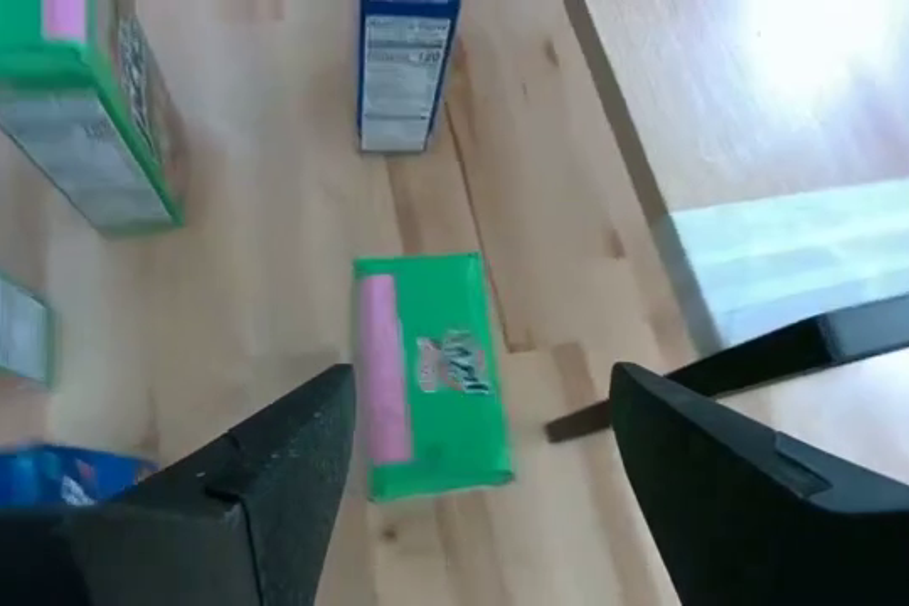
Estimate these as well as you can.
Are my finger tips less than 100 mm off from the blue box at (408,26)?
No.
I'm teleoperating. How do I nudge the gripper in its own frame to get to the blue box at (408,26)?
Left 25 mm / up 83 mm / forward 165 mm.
